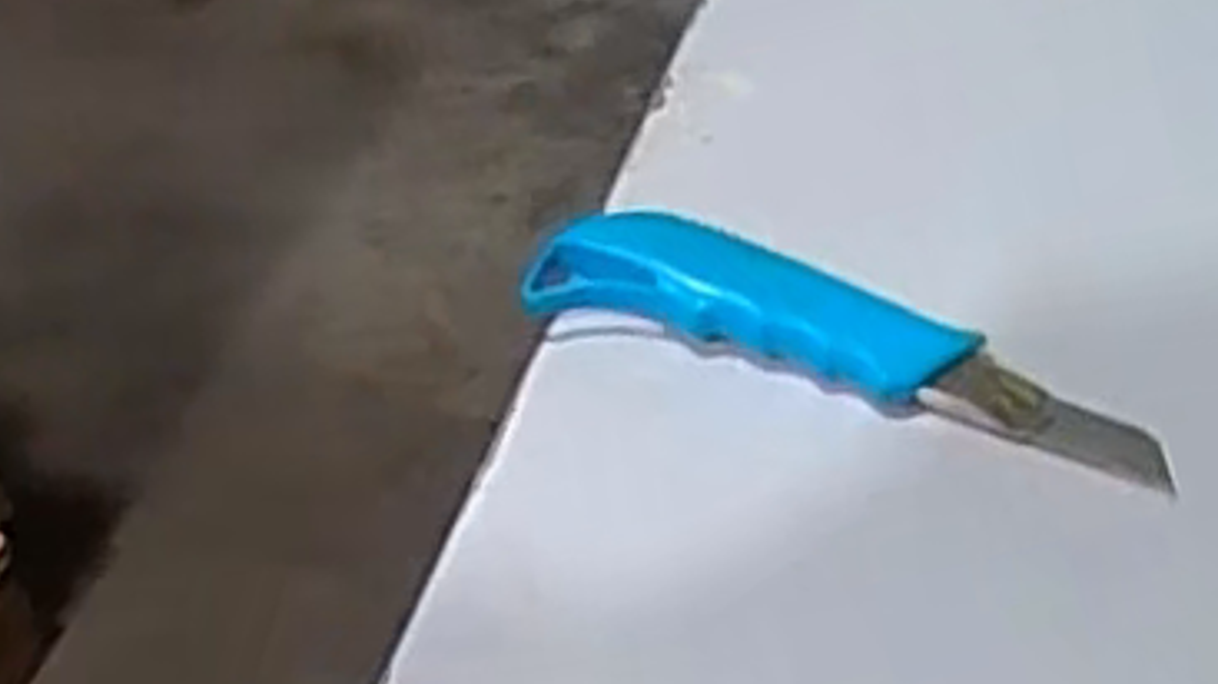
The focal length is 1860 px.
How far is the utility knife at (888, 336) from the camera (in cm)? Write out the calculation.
Edge pixels: (529, 261), (1156, 439)
Actual size across the view ≈ 18.6 cm
Size in pixels = √((1156 - 529)² + (439 - 261)²) = 652 px
Distance from the camera = focal length · actual size / size in pixels = 1860 · 18.6 / 652 = 53.1 cm
